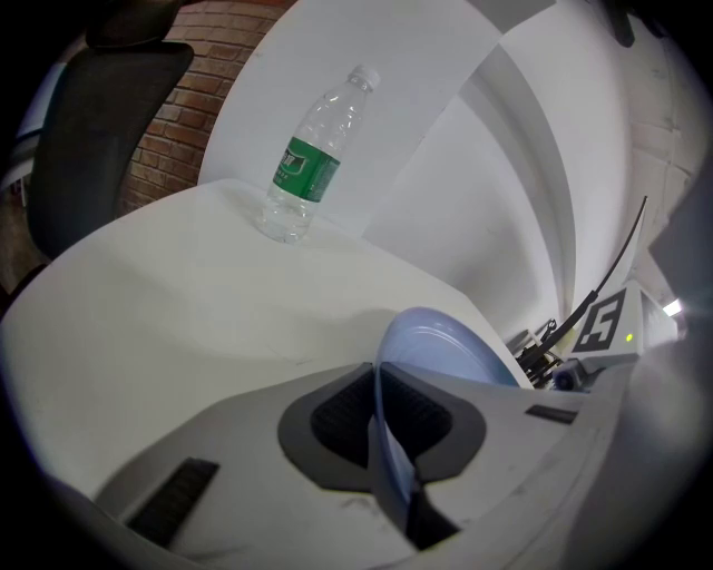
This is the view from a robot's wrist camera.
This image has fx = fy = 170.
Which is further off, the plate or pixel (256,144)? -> pixel (256,144)
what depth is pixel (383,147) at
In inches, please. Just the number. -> 11.3
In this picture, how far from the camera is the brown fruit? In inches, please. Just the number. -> Not in view
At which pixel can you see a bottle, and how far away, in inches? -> (313,161), 5.9 inches
